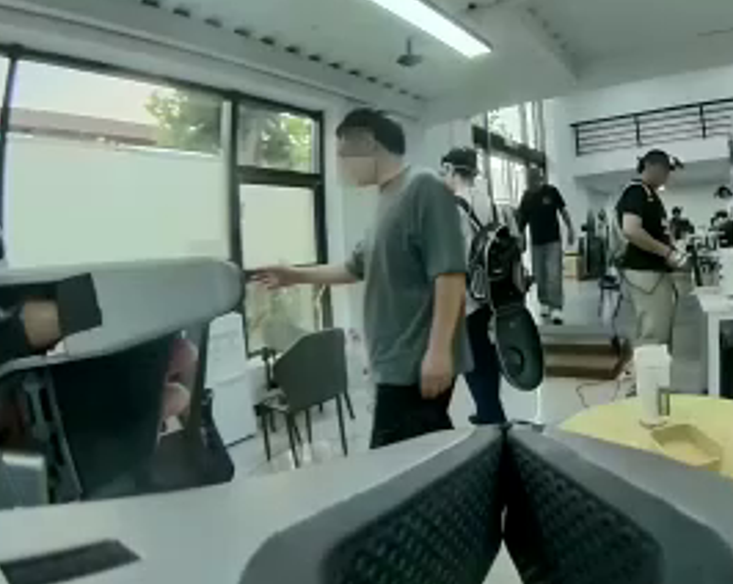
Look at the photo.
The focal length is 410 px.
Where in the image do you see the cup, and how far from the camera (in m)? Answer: [657, 378], 0.8 m
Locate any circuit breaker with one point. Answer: Circuit breaker not found
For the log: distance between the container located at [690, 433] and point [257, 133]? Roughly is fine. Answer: Approx. 3.7 m
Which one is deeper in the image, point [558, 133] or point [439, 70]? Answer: Point [558, 133]
